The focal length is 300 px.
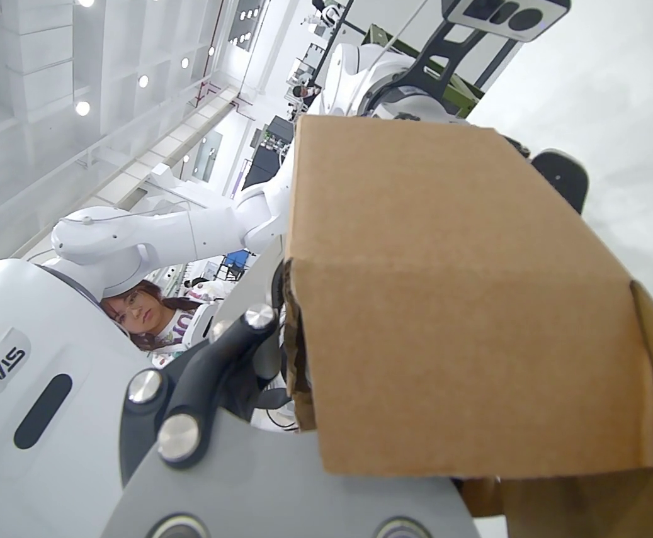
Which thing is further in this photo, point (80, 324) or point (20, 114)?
point (20, 114)

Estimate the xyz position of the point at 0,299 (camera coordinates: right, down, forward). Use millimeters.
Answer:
(-336, 36, 275)

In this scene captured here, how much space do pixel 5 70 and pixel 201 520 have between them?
5196 mm

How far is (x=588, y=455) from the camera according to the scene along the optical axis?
0.197ft

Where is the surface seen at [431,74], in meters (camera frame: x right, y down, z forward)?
(0.086, -0.158, 0.226)

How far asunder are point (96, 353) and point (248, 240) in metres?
0.256

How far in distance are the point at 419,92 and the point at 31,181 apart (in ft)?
17.830

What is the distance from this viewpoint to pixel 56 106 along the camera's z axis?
3392 mm

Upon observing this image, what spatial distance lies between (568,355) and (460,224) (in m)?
0.035

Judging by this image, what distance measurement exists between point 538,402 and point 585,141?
356mm

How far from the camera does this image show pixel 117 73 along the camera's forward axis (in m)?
3.876

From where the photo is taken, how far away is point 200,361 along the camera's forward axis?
0.072m

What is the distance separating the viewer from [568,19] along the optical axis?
0.334 metres

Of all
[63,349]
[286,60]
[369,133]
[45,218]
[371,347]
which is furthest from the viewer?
[286,60]

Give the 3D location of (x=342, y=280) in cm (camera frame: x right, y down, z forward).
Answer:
(0.3, 0.2, 6.2)

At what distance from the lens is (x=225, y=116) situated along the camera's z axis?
5705 mm

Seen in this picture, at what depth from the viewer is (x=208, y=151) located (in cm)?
566.9

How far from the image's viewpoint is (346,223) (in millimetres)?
72

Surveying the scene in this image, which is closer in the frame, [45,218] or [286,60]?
[45,218]

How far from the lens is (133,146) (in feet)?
16.539

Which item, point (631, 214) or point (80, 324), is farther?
point (80, 324)

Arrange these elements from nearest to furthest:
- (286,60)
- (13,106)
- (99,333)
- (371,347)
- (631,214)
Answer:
(371,347)
(631,214)
(99,333)
(13,106)
(286,60)

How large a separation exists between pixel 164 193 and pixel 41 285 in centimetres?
571.4
